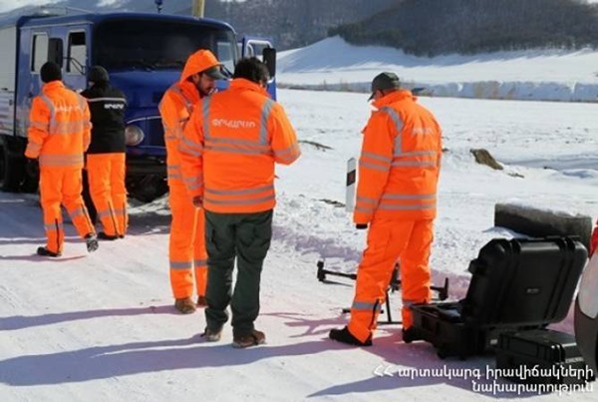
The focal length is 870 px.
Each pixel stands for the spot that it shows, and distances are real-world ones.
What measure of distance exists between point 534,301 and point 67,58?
6956 millimetres

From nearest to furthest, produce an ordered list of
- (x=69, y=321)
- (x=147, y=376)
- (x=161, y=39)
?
(x=147, y=376) < (x=69, y=321) < (x=161, y=39)

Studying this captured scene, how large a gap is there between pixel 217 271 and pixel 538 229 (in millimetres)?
4446

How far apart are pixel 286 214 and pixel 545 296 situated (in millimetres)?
5150

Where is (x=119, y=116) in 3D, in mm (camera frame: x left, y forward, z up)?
(1902, 9219, 896)

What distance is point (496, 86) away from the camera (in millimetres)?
74062

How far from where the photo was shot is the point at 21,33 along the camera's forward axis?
39.4ft

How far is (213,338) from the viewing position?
5.77 meters

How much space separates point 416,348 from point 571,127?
2654 centimetres

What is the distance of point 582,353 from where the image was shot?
381 centimetres

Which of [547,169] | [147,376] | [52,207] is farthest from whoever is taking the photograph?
[547,169]

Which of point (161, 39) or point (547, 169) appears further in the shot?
point (547, 169)

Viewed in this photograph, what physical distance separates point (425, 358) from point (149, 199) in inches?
275

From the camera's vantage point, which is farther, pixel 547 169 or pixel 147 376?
pixel 547 169

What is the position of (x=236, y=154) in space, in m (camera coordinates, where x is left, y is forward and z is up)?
(0.39, 5.44, 0.29)

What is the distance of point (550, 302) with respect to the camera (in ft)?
18.3

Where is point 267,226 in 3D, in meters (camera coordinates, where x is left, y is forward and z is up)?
(0.20, 5.55, -0.16)

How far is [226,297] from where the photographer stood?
18.6 feet

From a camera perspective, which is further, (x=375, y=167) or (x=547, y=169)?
(x=547, y=169)

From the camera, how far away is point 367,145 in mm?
5527

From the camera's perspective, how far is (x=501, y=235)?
29.4 ft

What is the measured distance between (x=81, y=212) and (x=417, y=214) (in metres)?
4.04

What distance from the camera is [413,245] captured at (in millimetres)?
5797
